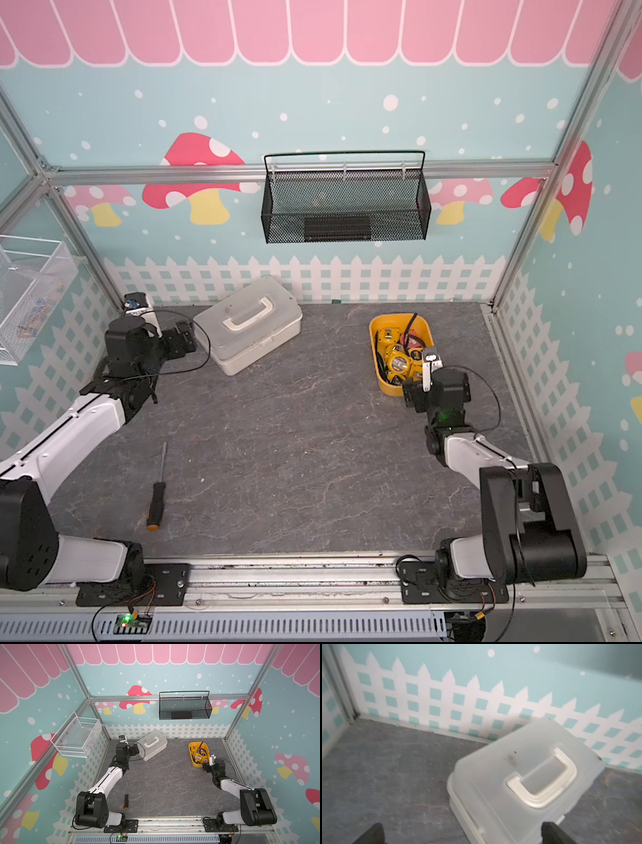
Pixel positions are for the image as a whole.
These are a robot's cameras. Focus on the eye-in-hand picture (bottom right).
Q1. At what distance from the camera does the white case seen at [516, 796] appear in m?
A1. Depth: 0.237 m.

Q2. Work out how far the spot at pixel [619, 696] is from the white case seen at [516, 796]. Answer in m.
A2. They're about 0.363 m apart.

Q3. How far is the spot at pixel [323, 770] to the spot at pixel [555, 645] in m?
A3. About 0.529 m apart.

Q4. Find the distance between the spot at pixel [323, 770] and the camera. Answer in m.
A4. Its depth is about 0.306 m.

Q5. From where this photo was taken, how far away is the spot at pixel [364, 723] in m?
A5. The depth is 0.399 m.

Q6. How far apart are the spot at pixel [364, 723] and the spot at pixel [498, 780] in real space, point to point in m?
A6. Close to 0.382 m.

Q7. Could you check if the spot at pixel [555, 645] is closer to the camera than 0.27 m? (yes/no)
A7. no

